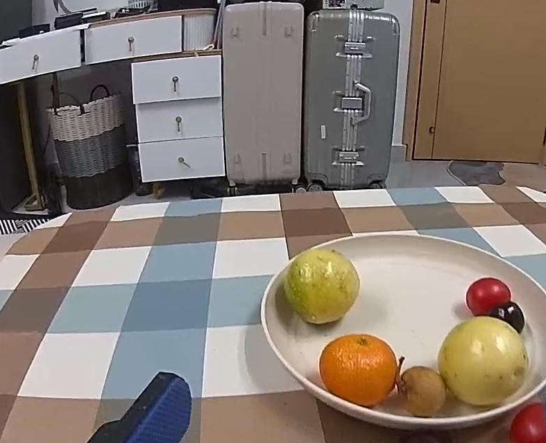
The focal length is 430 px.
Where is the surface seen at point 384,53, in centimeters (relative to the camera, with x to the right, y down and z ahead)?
(55.0, -90.0, 207.9)

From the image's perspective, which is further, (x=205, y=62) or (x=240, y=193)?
(x=240, y=193)

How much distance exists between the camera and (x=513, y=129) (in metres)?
3.015

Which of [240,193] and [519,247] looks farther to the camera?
[240,193]

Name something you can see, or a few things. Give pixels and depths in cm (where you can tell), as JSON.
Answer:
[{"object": "checked tablecloth", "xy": [102, 319], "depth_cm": 39.5}, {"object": "longan", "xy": [424, 392], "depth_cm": 24.9}, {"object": "dark plum", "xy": [508, 315]}, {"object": "white plate", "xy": [414, 253], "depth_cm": 44.1}]

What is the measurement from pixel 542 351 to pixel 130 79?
2.570 m

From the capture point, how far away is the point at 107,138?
2.320 m

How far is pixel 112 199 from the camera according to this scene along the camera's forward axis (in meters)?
2.464

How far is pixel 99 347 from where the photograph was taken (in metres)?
0.354

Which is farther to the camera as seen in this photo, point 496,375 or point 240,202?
point 240,202

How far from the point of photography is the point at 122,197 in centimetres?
250.6

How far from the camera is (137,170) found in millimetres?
2484

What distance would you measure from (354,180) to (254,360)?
2107 millimetres

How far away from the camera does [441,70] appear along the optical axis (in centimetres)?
284.9

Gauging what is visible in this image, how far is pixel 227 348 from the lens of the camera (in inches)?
13.85

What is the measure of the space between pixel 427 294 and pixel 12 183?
8.978 feet

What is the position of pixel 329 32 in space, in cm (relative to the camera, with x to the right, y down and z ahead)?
(24.9, -97.7, 204.7)

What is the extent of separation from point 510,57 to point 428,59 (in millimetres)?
698
